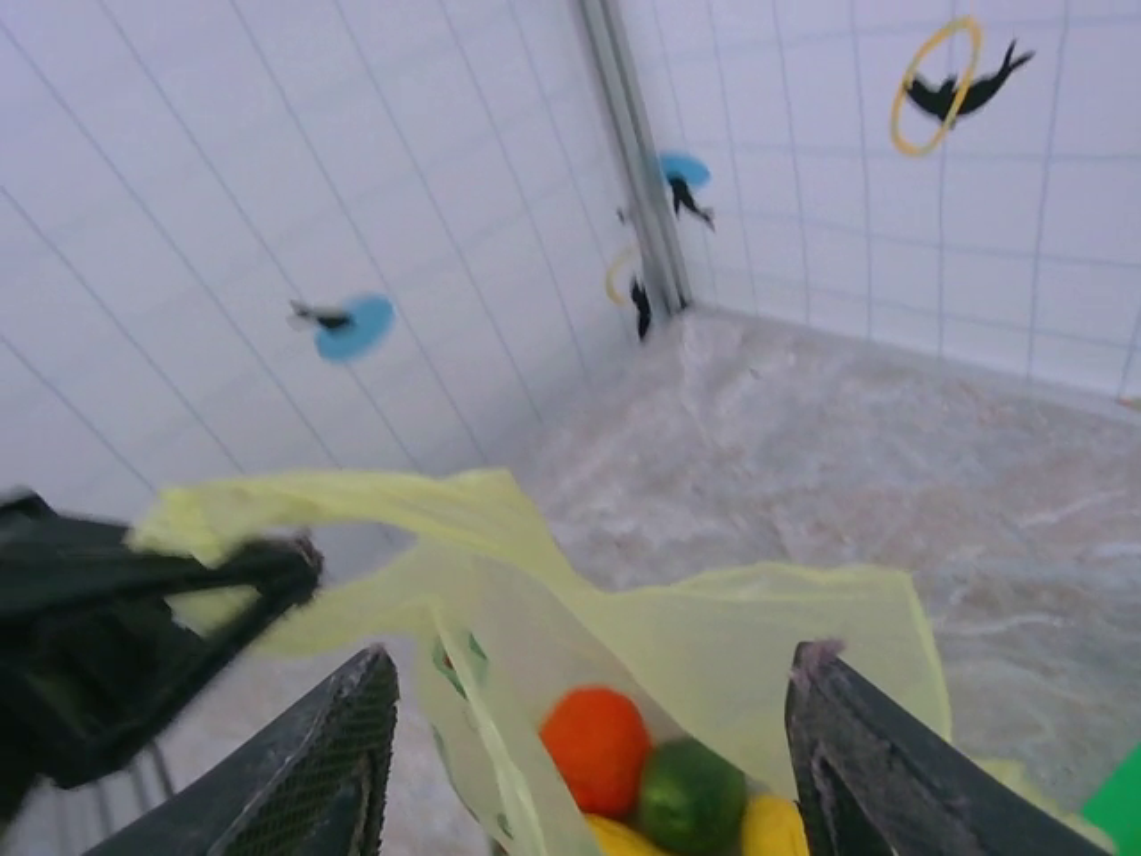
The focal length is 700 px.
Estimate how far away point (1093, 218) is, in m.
0.507
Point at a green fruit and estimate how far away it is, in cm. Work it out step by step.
Pixel: (690, 794)
Endpoints: (640, 785), (743, 811)
Size in the image = sqrt((743 - 640)^2 + (811 - 785)^2) = 106 px
Real size ≈ 5.7 cm
Depth = focal length * real size / size in the image = 700 * 5.7 / 106 = 37.6 cm
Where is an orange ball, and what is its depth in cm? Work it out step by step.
Pixel: (596, 739)
Endpoints: (571, 691), (634, 805)
Size in the image = sqrt((634 - 571)^2 + (805 - 691)^2) = 130 px
Real size ≈ 7.4 cm
Depth = focal length * real size / size in the image = 700 * 7.4 / 130 = 39.8 cm
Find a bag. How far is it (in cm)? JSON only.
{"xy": [715, 642], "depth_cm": 28.8}
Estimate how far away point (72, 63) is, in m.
0.471
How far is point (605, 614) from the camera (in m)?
0.288
